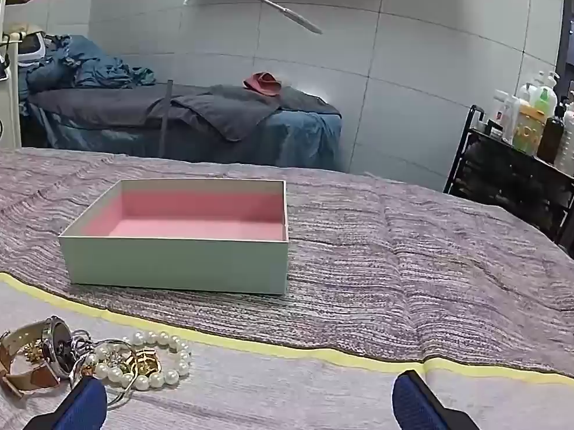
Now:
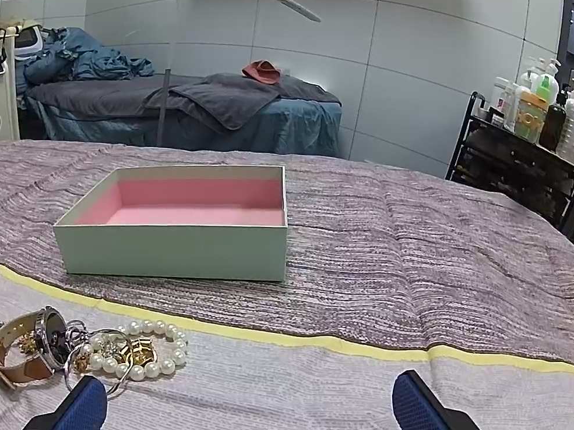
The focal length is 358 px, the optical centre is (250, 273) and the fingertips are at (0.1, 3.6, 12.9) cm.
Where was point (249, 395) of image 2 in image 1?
[251, 406]
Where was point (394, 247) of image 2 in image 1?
[392, 261]
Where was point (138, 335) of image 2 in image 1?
[142, 346]
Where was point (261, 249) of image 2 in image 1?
[262, 263]
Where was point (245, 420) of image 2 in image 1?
out of view
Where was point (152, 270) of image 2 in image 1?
[156, 282]
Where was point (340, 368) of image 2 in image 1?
[338, 380]
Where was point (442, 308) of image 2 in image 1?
[438, 321]
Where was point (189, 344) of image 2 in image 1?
[192, 355]
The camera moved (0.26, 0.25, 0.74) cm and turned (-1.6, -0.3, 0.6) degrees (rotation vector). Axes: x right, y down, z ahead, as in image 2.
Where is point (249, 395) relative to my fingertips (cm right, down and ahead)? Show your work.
Same point in image 1: (251, 406)
Lens distortion: small
Corrected for the turn = (251, 406) rotated by (1.6, 0.3, -0.6) degrees = (254, 395)
Parallax in x = 254 - 249 = 5 px, too small to triangulate
Depth by eye ~ 19.3 cm
Right of the camera ~ -0.1 cm
Down from the camera ~ 6.9 cm
Offset = (right, down, depth) - fingertips = (-0.1, 6.9, 19.3) - (0.1, 3.6, 12.9) = (-0.2, 3.3, 6.4) cm
Between the fingers? no
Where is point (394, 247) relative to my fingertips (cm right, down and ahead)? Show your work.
Same point in image 1: (392, 261)
Lens distortion: small
Corrected for the turn = (392, 261) rotated by (1.6, 0.3, -0.6) degrees = (394, 249)
Parallax in y = 249 - 247 = 2 px, too small to triangulate
Depth by eye ~ 32.9 cm
Right of the camera ~ 14.0 cm
Down from the camera ~ -2.5 cm
Offset = (right, down, depth) - fingertips = (14.0, -2.5, 32.9) - (0.1, 3.6, 12.9) = (13.9, -6.1, 20.0) cm
Between the fingers? no
